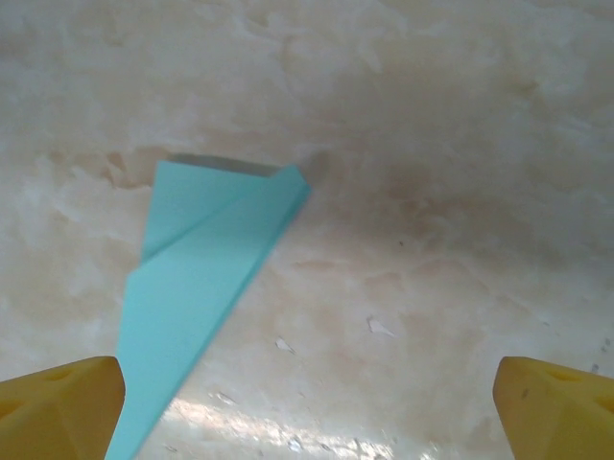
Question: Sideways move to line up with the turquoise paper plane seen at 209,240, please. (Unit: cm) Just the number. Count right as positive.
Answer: -5.3

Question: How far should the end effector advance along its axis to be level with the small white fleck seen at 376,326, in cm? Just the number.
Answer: 9.3

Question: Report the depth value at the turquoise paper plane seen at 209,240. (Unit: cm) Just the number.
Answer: 20.5

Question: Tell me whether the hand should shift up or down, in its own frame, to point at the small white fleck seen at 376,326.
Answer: down

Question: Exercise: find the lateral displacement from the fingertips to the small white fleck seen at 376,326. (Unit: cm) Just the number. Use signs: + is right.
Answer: 3.7

